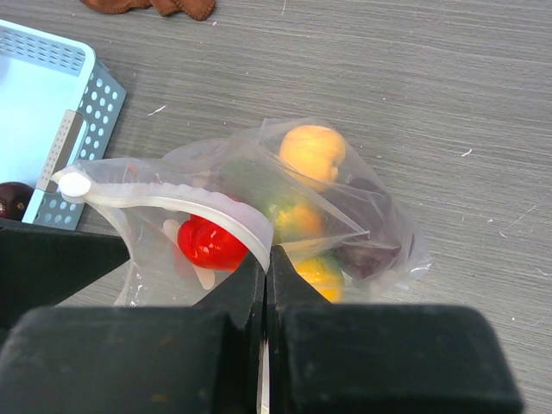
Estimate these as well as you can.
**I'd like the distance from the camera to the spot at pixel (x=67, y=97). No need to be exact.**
about 41 centimetres

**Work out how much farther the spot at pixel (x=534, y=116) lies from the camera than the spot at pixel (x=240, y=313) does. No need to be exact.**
about 27 centimetres

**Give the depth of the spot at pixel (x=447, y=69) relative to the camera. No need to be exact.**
about 36 centimetres

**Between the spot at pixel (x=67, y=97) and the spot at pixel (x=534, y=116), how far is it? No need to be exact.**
about 52 centimetres

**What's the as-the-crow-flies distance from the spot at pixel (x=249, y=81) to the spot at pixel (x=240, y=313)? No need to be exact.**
about 35 centimetres

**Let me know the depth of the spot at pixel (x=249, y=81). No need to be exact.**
about 38 centimetres

